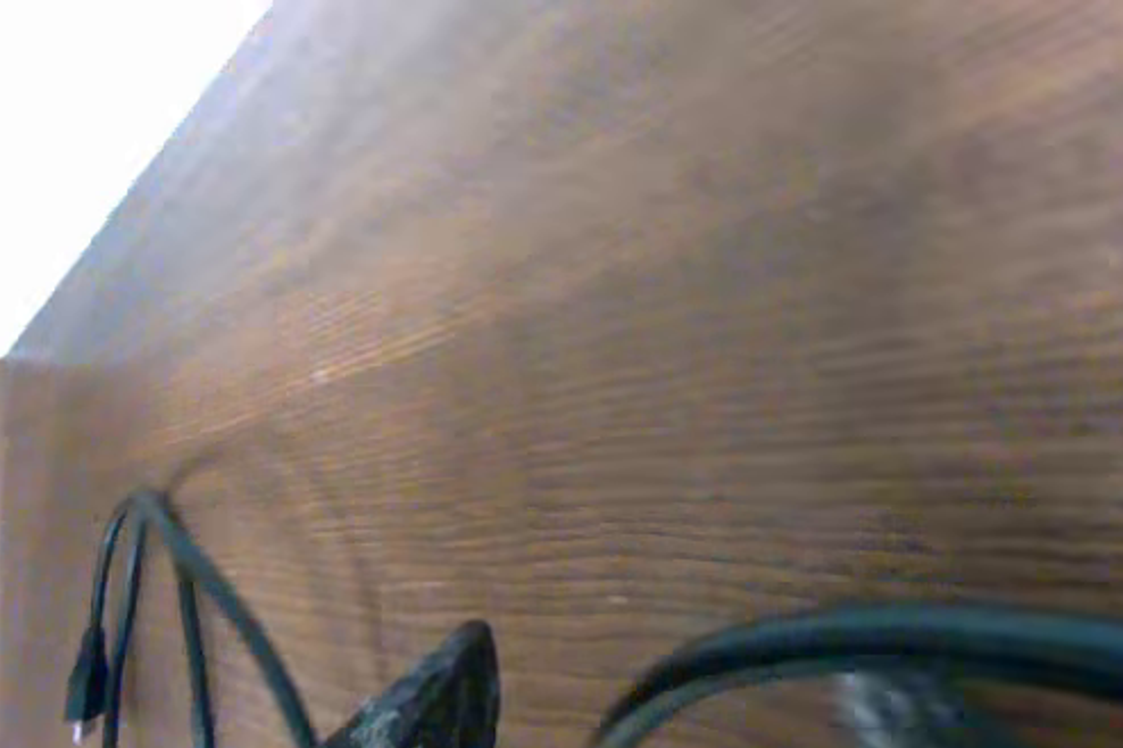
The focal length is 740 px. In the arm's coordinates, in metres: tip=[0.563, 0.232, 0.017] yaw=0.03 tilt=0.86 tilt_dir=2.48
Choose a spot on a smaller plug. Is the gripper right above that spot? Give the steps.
Smaller plug: pixel (89, 671)
Spot straight below the gripper: (772, 644)
Offset right in the picture ~ -0.414 m
Offset up in the picture ~ -0.081 m
Picture right, in the arm's axes = (cos(yaw), sin(yaw)) = (cos(0.03), sin(0.03)) = (1.000, 0.030)
Picture up, in the arm's axes = (-sin(yaw), cos(yaw)) = (-0.030, 1.000)
Move = offset right * picture right + offset up * picture up = -0.414 * (1.000, 0.030) + (-0.081) * (-0.030, 1.000) = (-0.412, -0.093) m
Goal = tip + move = (0.563, 0.232) + (-0.412, -0.093) = (0.151, 0.139) m
Length of the move = sqrt((-0.412)**2 + (-0.093)**2) = 0.422 m
Lined up (within 0.02 m)? 0.422 >= 0.02, so no
